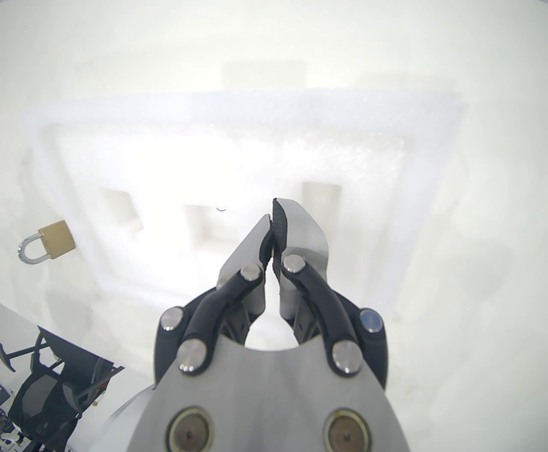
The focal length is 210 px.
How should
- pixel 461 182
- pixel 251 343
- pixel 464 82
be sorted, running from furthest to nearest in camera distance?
pixel 251 343 > pixel 461 182 > pixel 464 82

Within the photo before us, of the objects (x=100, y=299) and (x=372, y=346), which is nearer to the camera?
(x=372, y=346)

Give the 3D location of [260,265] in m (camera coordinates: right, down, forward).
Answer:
(-0.005, 0.021, 0.090)

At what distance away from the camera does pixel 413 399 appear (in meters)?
0.259

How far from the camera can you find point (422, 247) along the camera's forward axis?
0.596 ft

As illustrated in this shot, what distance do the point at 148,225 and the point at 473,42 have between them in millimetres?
302

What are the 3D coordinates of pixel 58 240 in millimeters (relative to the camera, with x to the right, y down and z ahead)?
(-290, 30, 256)

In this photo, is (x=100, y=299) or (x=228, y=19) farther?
(x=100, y=299)

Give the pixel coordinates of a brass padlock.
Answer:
(46, 245)

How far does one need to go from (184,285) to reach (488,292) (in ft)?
1.010

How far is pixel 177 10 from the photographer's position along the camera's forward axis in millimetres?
150

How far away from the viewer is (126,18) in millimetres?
158

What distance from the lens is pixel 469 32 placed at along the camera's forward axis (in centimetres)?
12.0

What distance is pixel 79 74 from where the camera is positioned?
0.185 metres

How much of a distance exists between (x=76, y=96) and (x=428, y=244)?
1.224 ft

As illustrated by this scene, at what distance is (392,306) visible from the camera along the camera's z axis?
20.9cm

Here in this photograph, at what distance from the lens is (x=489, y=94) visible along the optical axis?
131 millimetres

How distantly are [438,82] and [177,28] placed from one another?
0.203 m

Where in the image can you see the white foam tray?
[257, 102]
